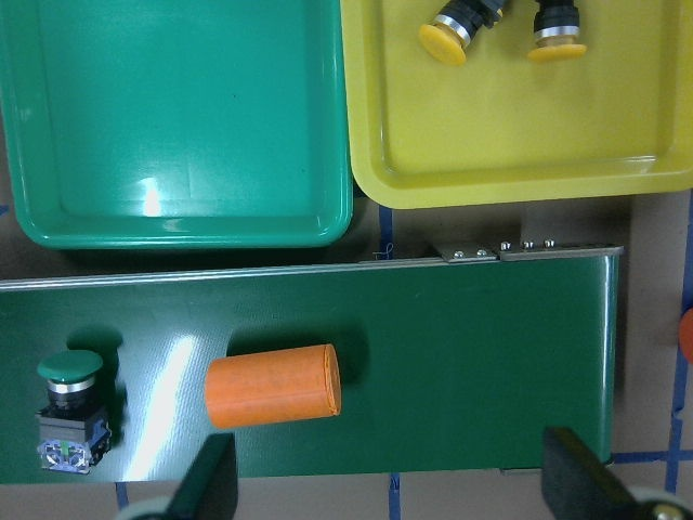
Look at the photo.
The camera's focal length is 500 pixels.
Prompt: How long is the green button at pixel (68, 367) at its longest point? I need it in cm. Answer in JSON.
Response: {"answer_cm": 4.1}

